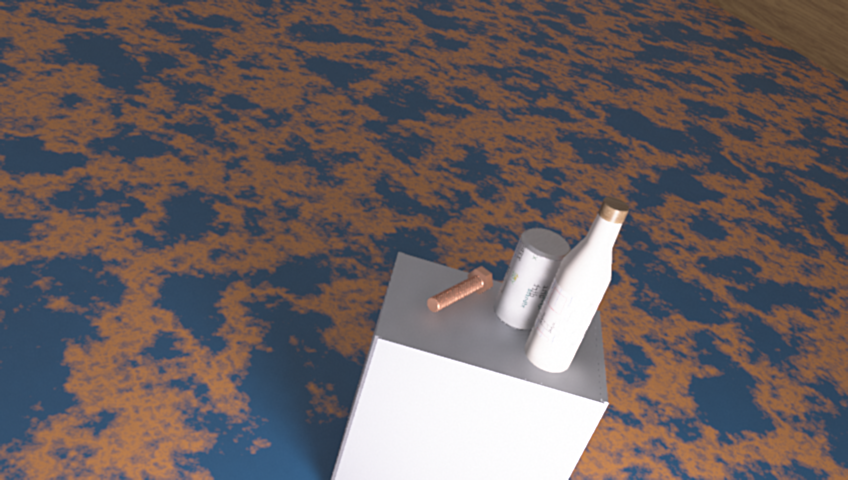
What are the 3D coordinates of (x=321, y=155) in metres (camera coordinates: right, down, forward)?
(-0.237, -0.195, 1.944)

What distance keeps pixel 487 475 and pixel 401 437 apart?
0.126m

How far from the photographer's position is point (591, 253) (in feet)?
3.144

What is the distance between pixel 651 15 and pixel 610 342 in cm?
255.3

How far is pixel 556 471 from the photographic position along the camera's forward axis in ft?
3.553

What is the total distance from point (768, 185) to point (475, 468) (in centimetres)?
176.4

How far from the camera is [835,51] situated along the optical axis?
378.1cm

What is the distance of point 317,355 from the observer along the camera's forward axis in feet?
4.559

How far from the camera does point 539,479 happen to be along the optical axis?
109.4 cm

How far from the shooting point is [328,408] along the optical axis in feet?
4.261

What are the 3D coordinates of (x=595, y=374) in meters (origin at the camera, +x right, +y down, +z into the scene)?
(0.216, 0.169, 1.058)

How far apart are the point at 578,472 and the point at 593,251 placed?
1.687ft

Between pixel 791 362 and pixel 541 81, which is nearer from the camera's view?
pixel 791 362

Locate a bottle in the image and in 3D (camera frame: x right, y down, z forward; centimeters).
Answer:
(576,292), at (17.7, 6.1, 97.4)

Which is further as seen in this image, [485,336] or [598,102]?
[598,102]

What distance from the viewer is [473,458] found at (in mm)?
1089

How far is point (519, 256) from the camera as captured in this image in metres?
1.049

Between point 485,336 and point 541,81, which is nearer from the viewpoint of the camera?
point 485,336
